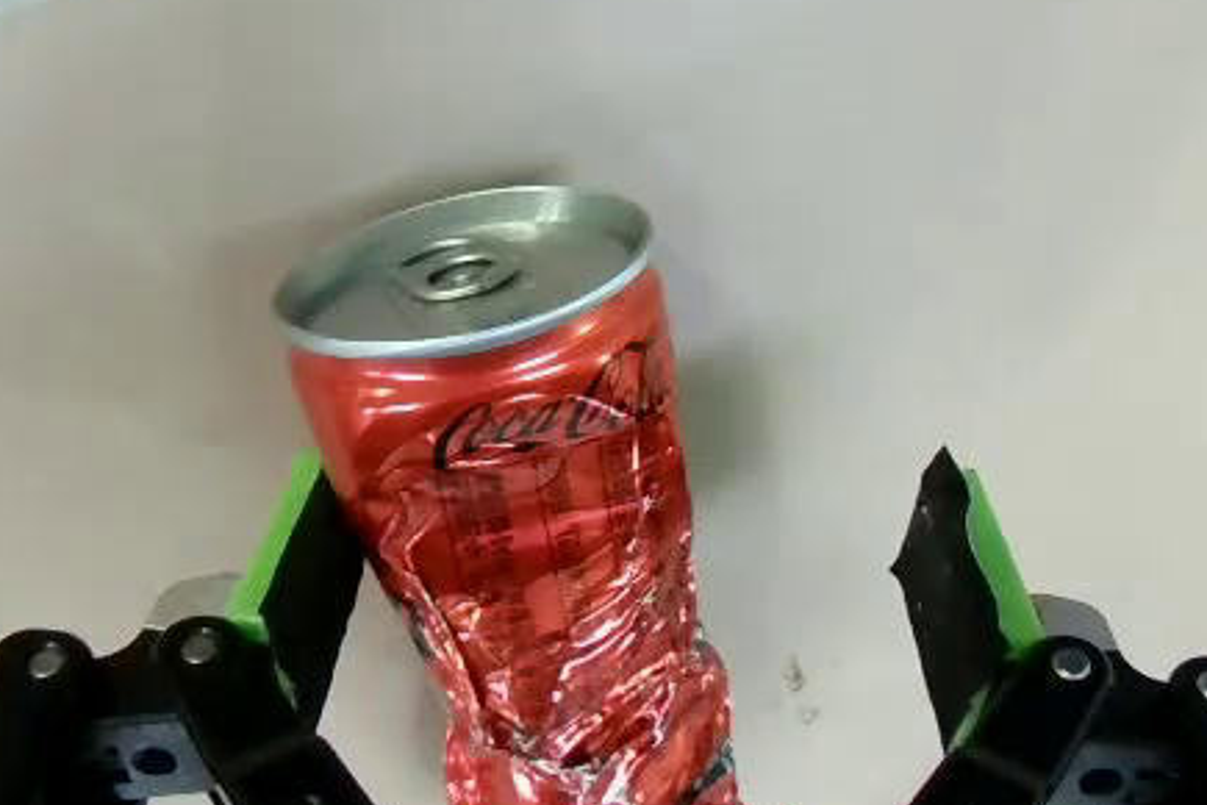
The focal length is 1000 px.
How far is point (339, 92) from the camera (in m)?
0.14
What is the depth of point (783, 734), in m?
0.19
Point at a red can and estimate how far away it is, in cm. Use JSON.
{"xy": [481, 337], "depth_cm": 10.7}
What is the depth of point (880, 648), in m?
0.19
